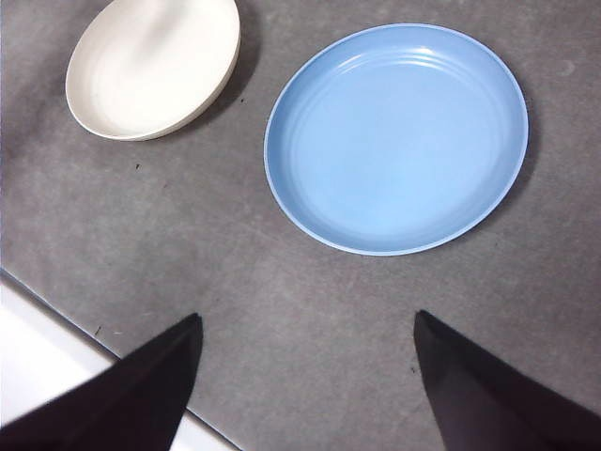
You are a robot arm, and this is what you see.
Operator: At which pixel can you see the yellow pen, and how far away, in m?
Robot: The camera can't see the yellow pen from here.
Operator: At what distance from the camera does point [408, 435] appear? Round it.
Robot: 0.28 m, roughly.
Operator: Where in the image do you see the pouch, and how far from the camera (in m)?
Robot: I can't see the pouch here.
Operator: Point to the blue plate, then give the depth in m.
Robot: [396, 135], 0.35 m
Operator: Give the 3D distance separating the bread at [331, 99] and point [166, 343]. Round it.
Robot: I can't find the bread in this picture.
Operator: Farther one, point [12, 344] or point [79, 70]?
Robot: Point [79, 70] sits farther back.
